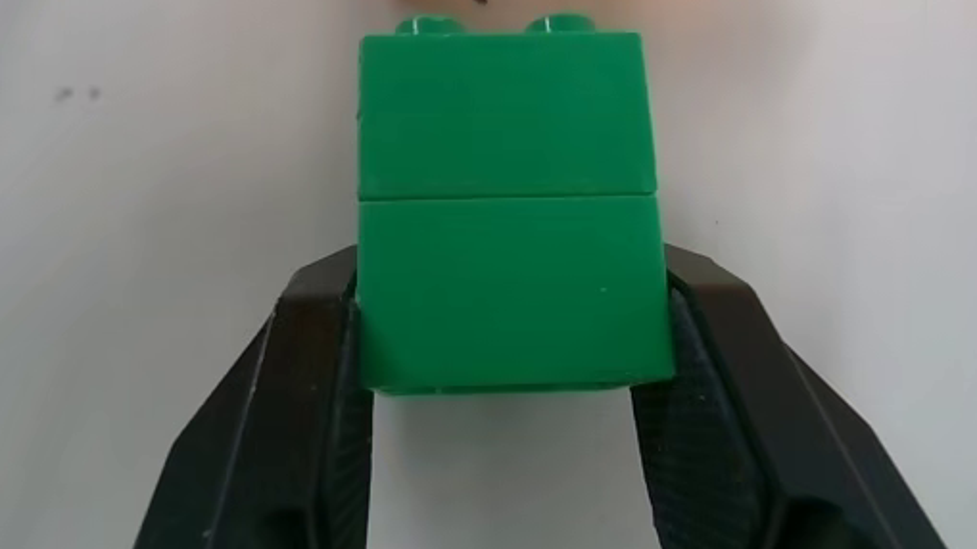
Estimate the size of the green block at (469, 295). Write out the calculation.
Actual span ≈ 3.1 cm
Edges: (357, 298), (664, 290)
Span in pixels = √((664 − 357)² + (298 − 290)²) = 307 px
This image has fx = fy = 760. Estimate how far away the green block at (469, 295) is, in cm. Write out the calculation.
Depth = focal length × actual span ÷ span in pixels = 760 × 3.1 ÷ 307 = 7.7 cm
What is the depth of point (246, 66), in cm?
12.2
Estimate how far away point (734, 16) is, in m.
0.125
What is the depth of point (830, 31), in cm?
12.6
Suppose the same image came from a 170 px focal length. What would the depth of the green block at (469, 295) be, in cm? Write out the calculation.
Depth = focal length × actual span ÷ span in pixels = 170 × 3.1 ÷ 307 = 1.7 cm
